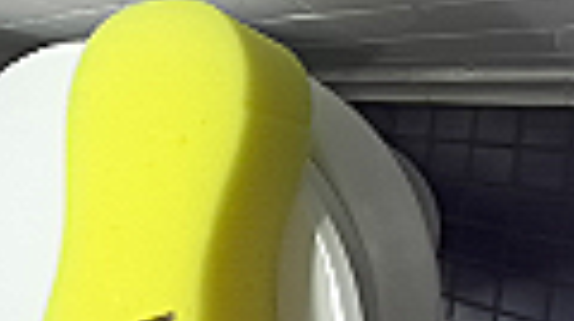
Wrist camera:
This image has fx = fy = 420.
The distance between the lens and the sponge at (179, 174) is 0.17 m.
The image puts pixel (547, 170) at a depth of 0.56 m.
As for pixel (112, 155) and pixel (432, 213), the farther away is pixel (432, 213).
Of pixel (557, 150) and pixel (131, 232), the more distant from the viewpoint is pixel (557, 150).
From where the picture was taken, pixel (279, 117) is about 0.17 m away.
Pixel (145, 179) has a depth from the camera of 0.18 m.
